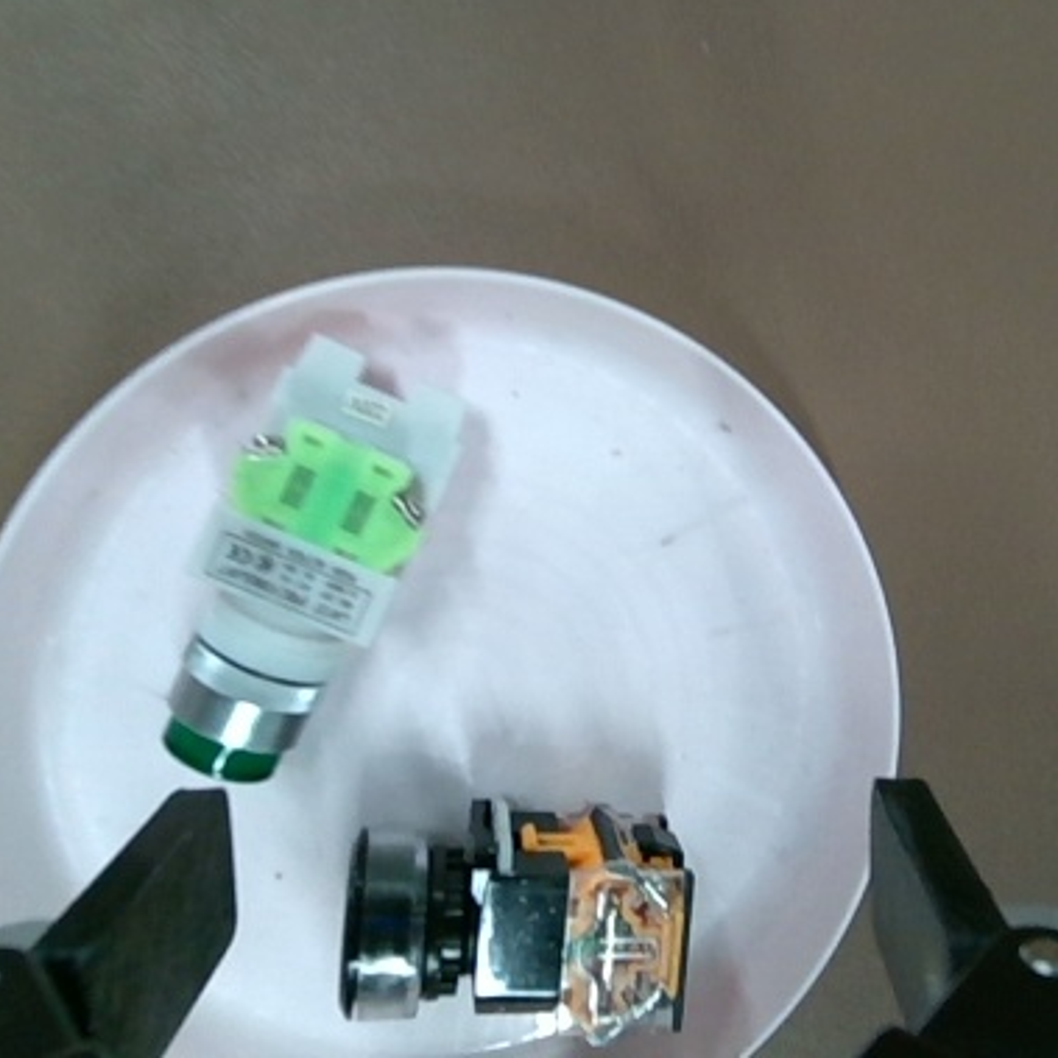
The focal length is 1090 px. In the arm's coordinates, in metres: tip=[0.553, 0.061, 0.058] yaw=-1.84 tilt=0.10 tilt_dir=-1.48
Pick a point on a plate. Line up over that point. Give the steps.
Plate: pixel (637, 618)
Going straight down, the gripper lands at: (547, 674)
Gap right in the image ≈ 0.020 m
Gap up in the image ≈ 0.011 m
Image right, in the arm's axes = (cos(yaw), sin(yaw)) = (cos(-1.84), sin(-1.84)) = (-0.266, -0.964)
Image up, in the arm's axes = (-sin(yaw), cos(yaw)) = (0.964, -0.266)
Move = gap right × image right + gap up × image up = 0.020 × (-0.266, -0.964) + 0.011 × (0.964, -0.266) = (0.005, -0.022) m
New position = tip + move = (0.553, 0.061) + (0.005, -0.022) = (0.558, 0.039) m
Distance to move = √(0.005² + (-0.022)²) = 0.023 m
Lined up before the move (within 0.02 m)? 0.023 ≥ 0.02, so no
